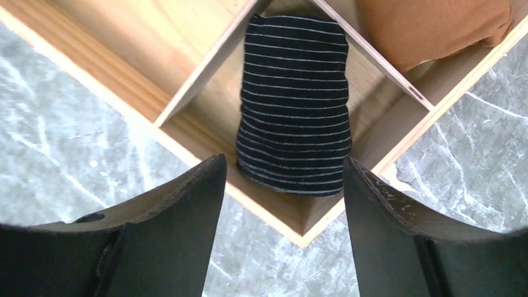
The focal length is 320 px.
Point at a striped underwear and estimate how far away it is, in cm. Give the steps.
Position in the image: (294, 135)
Endpoints: (289, 192), (304, 16)
Span in the image = √((304 - 289)² + (192 - 16)²) = 177 px
True span ≈ 9.3 cm
Depth = focal length × true span / span in the image = 320 × 9.3 / 177 = 16.8 cm
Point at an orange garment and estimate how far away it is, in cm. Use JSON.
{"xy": [435, 9], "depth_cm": 15.4}
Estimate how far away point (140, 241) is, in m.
0.069
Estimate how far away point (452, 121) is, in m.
0.220
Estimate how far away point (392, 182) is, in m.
0.234
